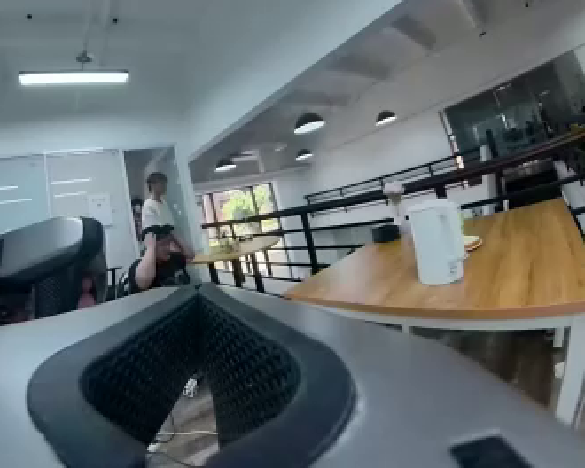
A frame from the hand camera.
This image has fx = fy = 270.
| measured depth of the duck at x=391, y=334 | Not found |
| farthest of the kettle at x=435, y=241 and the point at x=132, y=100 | The point at x=132, y=100 |
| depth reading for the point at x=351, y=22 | 5.6 ft |
